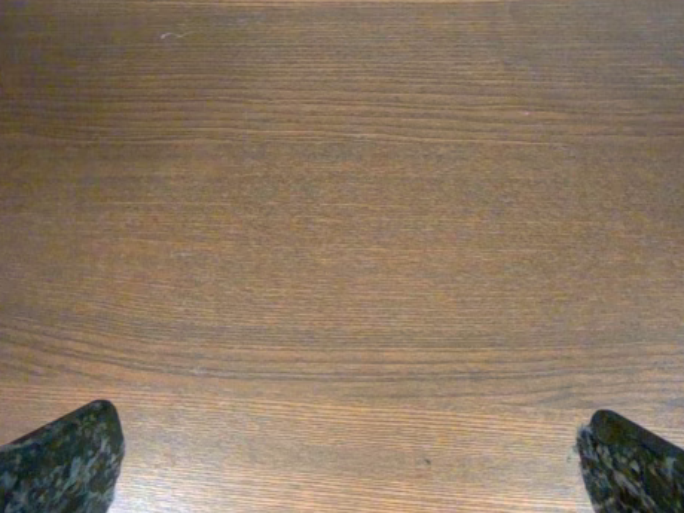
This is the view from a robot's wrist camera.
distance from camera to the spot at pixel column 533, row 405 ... 29.6 centimeters
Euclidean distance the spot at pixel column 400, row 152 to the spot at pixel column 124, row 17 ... 24.3 centimeters
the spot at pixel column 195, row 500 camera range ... 31.9 centimeters
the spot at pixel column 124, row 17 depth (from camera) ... 38.1 centimeters
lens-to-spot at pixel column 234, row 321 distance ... 33.2 centimeters
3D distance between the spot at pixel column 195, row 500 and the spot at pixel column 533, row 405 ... 22.7 centimeters
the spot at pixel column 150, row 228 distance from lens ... 35.2 centimeters
